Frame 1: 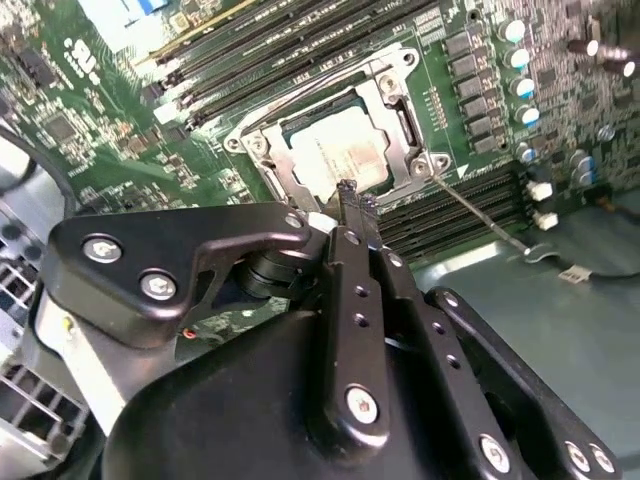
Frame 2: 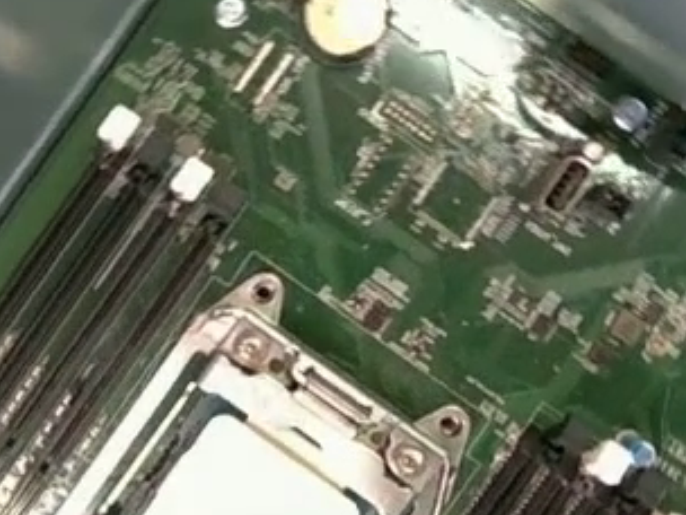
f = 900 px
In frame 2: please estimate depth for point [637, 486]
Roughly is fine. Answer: Approximately 21 cm.
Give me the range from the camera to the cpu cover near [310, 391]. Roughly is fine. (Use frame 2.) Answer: Roughly 22 cm from the viewpoint.
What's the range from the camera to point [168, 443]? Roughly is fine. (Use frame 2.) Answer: About 21 cm.
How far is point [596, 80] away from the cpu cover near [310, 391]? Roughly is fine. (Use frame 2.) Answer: About 10 cm.
